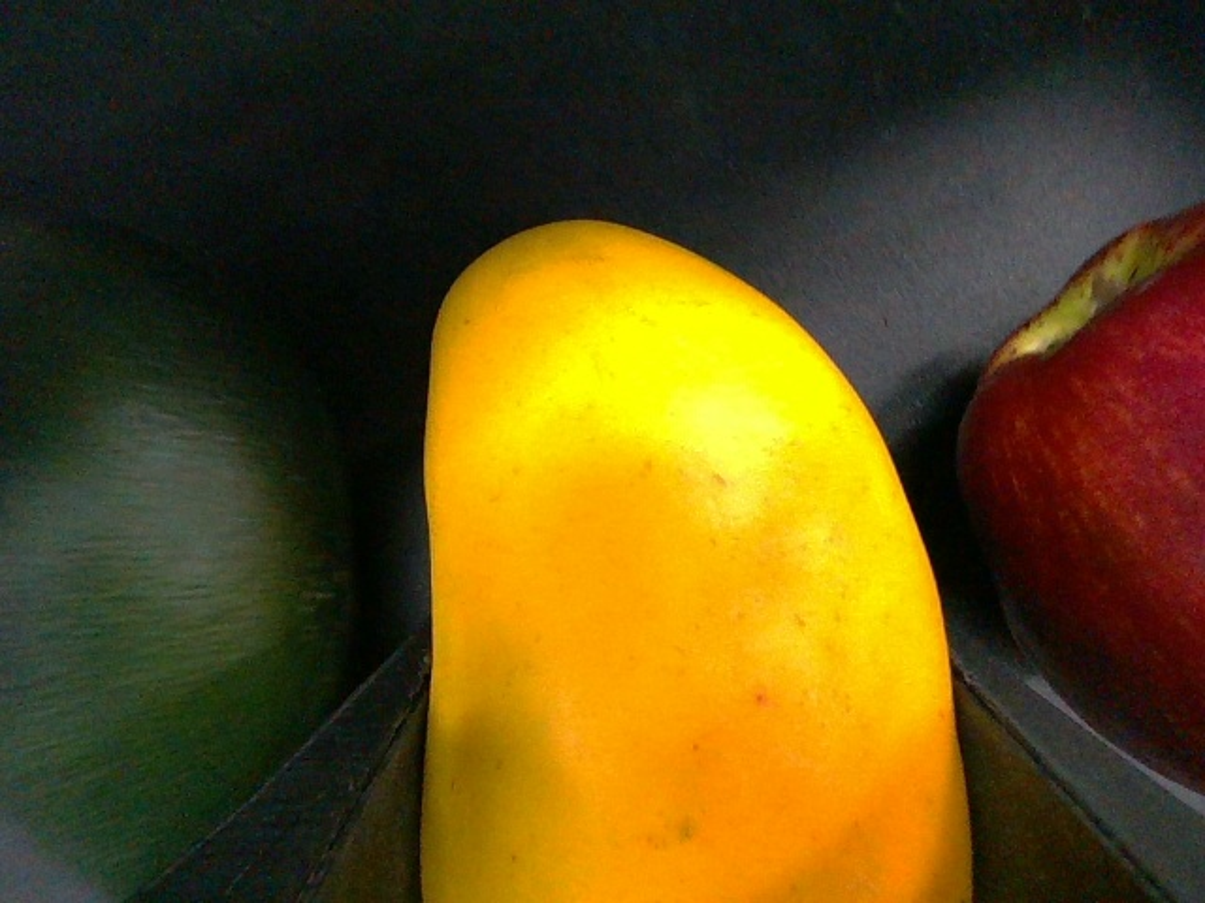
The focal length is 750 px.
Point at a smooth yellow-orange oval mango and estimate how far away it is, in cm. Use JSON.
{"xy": [691, 706], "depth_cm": 6.7}
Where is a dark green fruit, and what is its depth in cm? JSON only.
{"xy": [177, 578], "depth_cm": 8.5}
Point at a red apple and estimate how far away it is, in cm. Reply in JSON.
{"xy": [1081, 437], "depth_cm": 9.7}
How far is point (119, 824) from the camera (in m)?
0.084
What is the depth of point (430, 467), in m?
0.081
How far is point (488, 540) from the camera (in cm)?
7.3
